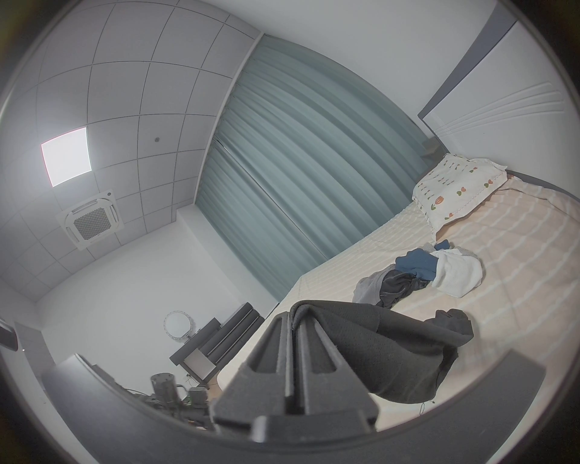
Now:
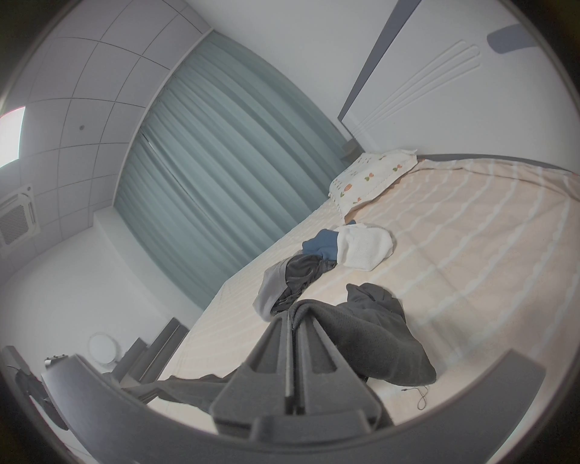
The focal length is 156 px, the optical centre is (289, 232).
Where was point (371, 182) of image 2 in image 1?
[463, 197]
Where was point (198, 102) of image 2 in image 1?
[267, 106]
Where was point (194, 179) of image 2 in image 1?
[272, 180]
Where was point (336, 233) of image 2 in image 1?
[435, 258]
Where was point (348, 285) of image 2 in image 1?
[439, 311]
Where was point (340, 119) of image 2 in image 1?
[420, 117]
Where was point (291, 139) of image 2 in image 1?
[369, 137]
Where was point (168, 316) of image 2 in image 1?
[242, 300]
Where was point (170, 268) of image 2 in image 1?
[248, 259]
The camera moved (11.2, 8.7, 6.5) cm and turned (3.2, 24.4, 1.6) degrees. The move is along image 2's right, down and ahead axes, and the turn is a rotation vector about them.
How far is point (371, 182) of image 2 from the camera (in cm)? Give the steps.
Same point in image 1: (463, 197)
Lens distortion: too large to triangulate
Depth ≈ 61.1 cm
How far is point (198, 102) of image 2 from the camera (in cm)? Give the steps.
Same point in image 1: (267, 106)
Lens distortion: too large to triangulate
Depth ≈ 129.6 cm
